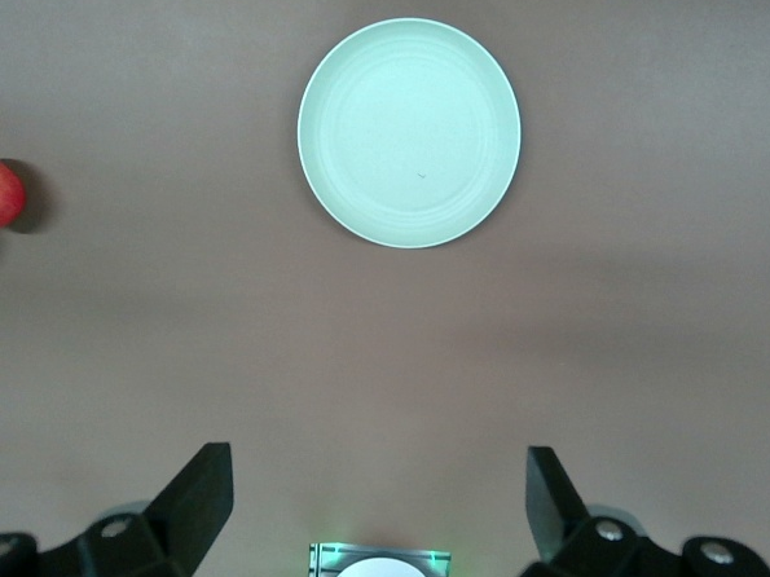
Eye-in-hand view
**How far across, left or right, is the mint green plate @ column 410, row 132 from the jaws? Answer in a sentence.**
Compared with the fingertips, the mint green plate @ column 410, row 132 sits off to the side by 0.3 inches to the right.

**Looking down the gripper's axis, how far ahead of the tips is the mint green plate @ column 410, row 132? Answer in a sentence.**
The axial distance from the jaws to the mint green plate @ column 410, row 132 is 15.0 inches.

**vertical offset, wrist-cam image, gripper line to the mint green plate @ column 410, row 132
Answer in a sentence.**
From the hand camera's perspective, the mint green plate @ column 410, row 132 is offset from the gripper centerline by 6.5 inches up.

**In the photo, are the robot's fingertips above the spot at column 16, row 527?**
Yes.

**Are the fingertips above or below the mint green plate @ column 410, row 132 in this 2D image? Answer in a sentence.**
In the 2D image, the fingertips are below the mint green plate @ column 410, row 132.

